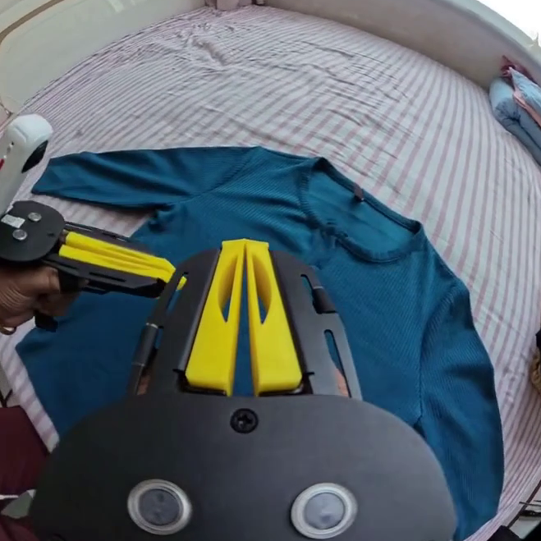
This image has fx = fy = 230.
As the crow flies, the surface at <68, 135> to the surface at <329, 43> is 42 inches.
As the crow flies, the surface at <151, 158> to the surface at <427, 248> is 23 inches.
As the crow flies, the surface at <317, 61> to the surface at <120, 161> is 28 inches.
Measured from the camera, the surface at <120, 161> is 16 inches away.
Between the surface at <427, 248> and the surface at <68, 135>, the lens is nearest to the surface at <427, 248>.
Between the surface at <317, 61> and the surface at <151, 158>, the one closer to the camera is the surface at <151, 158>.
